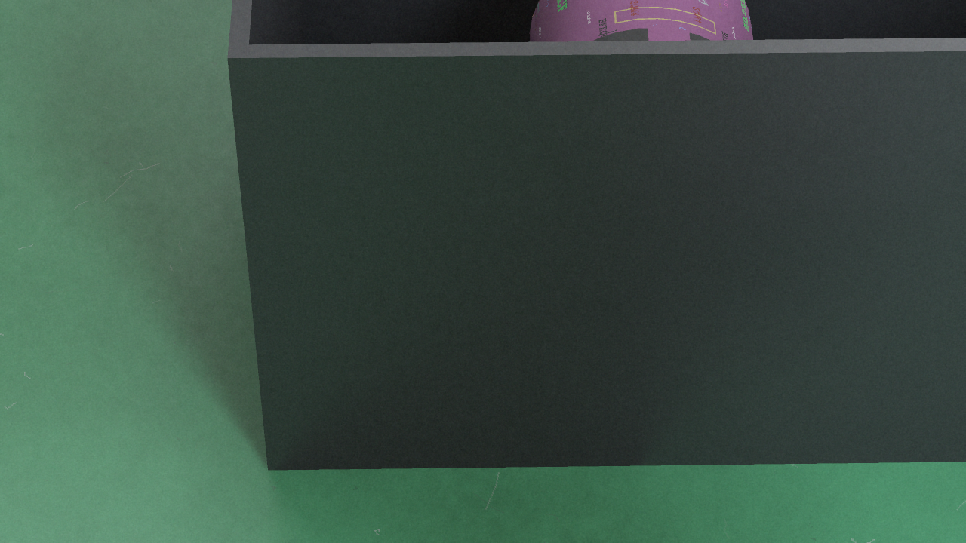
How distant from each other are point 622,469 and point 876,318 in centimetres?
9.8

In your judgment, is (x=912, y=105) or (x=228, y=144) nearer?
(x=912, y=105)

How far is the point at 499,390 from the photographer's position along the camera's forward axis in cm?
72.0

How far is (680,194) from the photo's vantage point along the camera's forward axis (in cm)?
66.2

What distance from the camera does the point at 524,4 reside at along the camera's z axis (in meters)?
0.863

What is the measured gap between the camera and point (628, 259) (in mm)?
680

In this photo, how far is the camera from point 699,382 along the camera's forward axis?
0.719 metres

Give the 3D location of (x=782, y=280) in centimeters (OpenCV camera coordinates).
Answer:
(8.6, 0.2, 68.7)

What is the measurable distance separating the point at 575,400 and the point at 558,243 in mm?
68

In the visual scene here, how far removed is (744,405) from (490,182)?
0.123 metres

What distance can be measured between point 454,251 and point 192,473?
12.7 cm

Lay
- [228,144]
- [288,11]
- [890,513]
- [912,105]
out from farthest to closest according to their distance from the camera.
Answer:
[228,144], [288,11], [890,513], [912,105]

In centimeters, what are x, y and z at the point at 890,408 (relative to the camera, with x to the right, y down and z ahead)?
(12.5, 4.2, 72.9)

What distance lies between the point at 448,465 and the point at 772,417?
0.102m

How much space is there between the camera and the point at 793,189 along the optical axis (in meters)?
0.661

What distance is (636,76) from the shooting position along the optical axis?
2.067 ft

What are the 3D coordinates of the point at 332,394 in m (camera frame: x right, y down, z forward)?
(-0.045, 0.037, 0.720)

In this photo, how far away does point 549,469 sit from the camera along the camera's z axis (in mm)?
746

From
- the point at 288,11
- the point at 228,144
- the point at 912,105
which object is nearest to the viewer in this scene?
the point at 912,105

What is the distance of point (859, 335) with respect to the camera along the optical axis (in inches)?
27.75

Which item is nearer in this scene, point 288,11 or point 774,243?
point 774,243

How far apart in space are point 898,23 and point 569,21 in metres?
0.170
